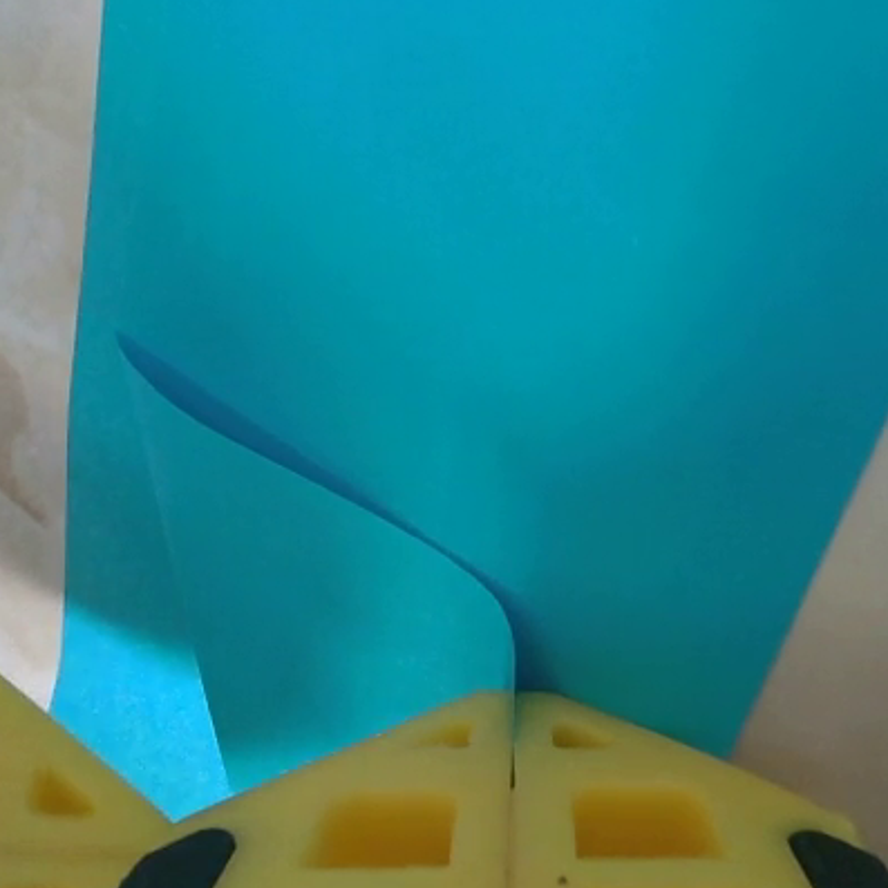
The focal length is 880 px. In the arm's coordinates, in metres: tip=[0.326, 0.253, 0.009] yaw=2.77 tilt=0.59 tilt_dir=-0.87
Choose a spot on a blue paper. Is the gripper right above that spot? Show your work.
Blue paper: at (540, 193)
Spot straight below the gripper: (524, 730)
Error right in the image ≈ 0.004 m
Error up in the image ≈ 0.056 m
Image right, in the arm's axes = (cos(yaw), sin(yaw)) = (cos(2.77), sin(2.77)) = (-0.932, 0.363)
Image up, in the arm's axes = (-sin(yaw), cos(yaw)) = (-0.363, -0.932)
Move = error right × image right + error up × image up = 0.004 × (-0.932, 0.363) + 0.056 × (-0.363, -0.932) = (-0.024, -0.051) m
Goal = tip + move = (0.326, 0.253) + (-0.024, -0.051) = (0.302, 0.202) m
Distance to move = √((-0.024)² + (-0.051)²) = 0.056 m
Lined up (within 0.02 m)? 0.056 ≥ 0.02, so no
